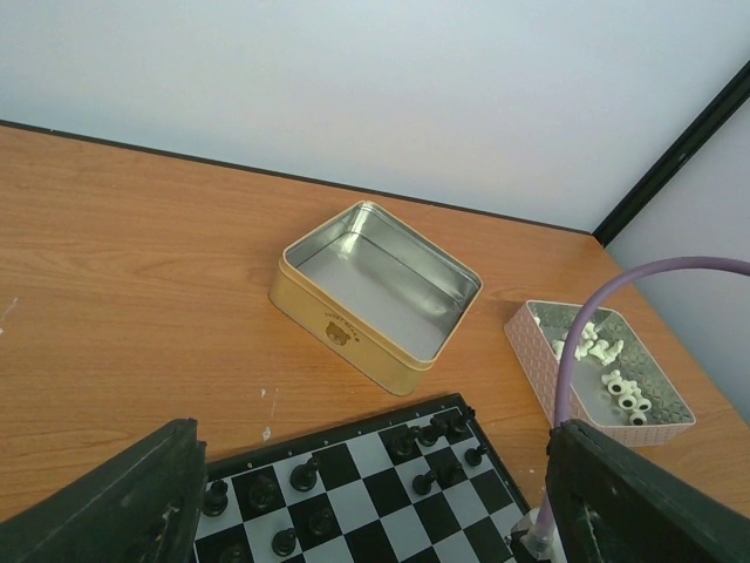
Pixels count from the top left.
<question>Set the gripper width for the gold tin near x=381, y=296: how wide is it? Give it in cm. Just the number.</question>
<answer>20.2</answer>
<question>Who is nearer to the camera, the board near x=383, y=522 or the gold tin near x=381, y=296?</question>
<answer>board</answer>
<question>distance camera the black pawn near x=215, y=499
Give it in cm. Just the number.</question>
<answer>29.5</answer>
